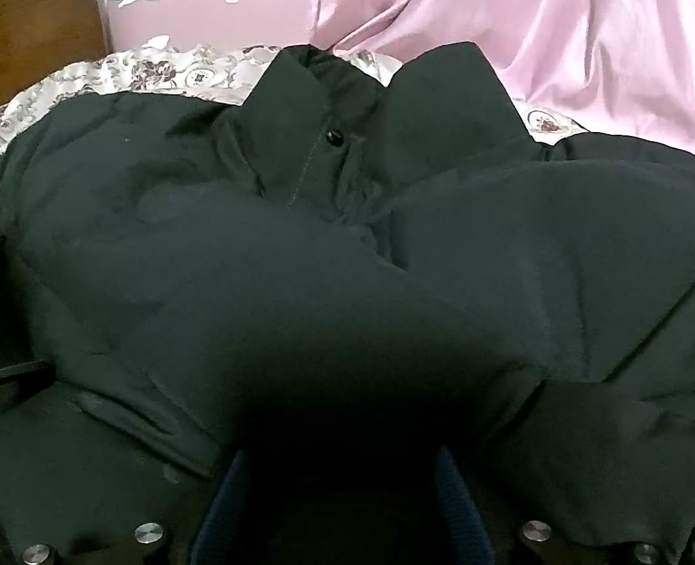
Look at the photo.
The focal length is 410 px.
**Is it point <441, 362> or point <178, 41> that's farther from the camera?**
Point <178, 41>.

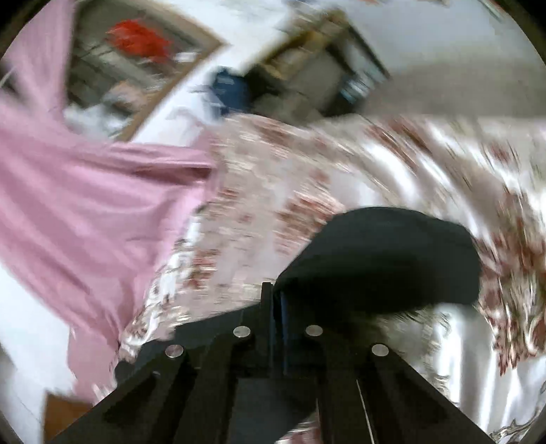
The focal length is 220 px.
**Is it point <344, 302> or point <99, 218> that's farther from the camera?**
Point <99, 218>.

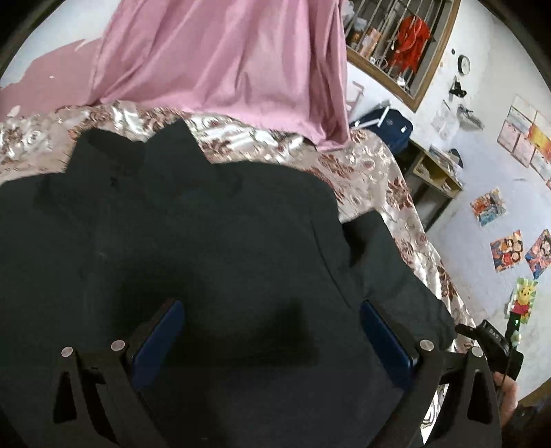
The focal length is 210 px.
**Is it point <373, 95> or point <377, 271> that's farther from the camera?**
Point <373, 95>.

